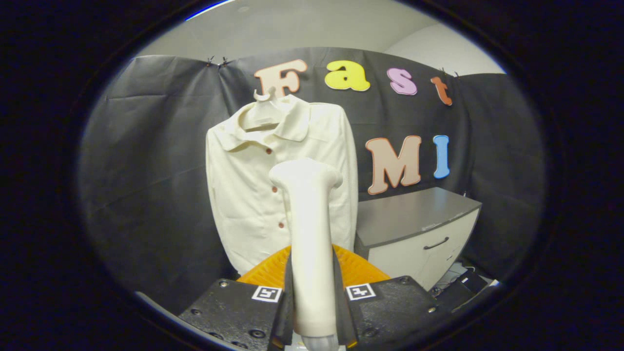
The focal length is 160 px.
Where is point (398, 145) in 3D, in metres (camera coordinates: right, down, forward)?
(0.422, -0.218, 0.728)

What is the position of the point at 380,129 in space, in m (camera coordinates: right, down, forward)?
(0.316, -0.297, 0.707)

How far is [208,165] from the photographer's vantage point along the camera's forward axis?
384 mm

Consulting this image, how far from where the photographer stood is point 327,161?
372 millimetres

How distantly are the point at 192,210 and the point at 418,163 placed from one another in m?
1.161

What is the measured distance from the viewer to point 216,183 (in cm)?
38.2

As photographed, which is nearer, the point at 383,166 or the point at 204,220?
the point at 204,220

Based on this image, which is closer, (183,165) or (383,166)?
(183,165)

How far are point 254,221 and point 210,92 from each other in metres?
0.723

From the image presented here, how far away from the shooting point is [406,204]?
1.855ft

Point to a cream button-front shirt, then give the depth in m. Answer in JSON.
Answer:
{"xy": [253, 195], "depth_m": 0.387}

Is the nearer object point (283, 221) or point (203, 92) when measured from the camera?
point (283, 221)

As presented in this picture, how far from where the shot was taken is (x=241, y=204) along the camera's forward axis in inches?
15.31

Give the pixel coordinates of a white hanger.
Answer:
(265,105)

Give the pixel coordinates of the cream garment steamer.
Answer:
[308, 229]

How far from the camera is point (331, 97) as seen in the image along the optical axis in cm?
66.4

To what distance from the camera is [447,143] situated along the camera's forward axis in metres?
0.743

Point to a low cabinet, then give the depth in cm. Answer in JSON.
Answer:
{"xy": [415, 229], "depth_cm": 38.2}

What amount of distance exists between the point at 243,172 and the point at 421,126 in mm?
918

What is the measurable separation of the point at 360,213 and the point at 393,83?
816mm

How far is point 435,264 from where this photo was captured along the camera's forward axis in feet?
1.370
